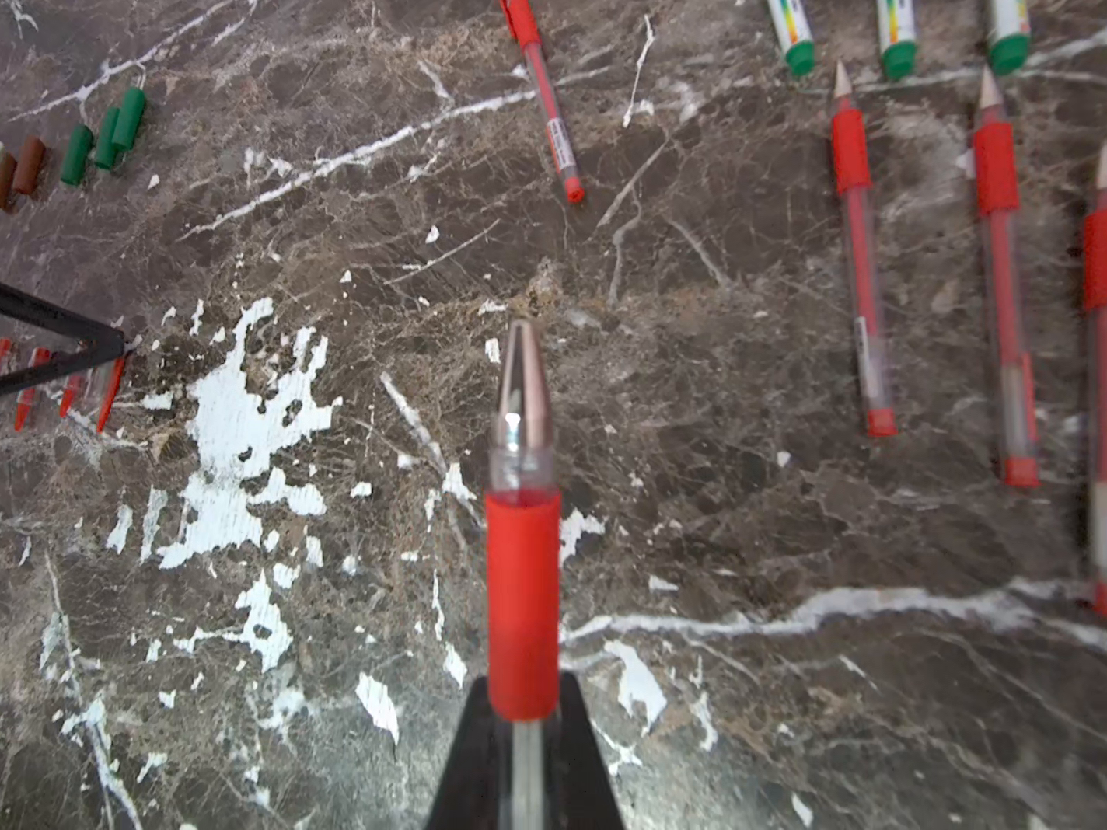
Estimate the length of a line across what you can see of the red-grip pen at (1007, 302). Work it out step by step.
Real size ≈ 13.7 cm
Edge pixels: (986, 67), (1024, 486)
Size in pixels = √((1024 - 986)² + (486 - 67)²) = 421 px
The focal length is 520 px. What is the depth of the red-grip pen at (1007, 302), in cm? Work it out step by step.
Distance = focal length · real size / size in pixels = 520 · 13.7 / 421 = 16.9 cm
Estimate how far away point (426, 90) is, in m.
0.285
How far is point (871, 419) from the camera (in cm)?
17.5
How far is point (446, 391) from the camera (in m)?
0.238
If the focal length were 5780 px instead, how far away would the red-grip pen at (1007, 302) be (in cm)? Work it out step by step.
Distance = focal length · real size / size in pixels = 5780 · 13.7 / 421 = 188.1 cm
